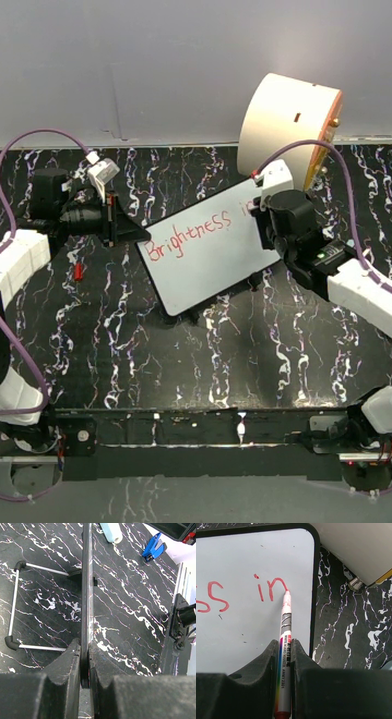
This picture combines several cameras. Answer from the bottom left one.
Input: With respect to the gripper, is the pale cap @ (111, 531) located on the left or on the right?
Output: right
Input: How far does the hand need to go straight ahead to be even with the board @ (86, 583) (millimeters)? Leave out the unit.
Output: 31
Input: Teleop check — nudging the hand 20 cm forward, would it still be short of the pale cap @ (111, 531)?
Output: Yep
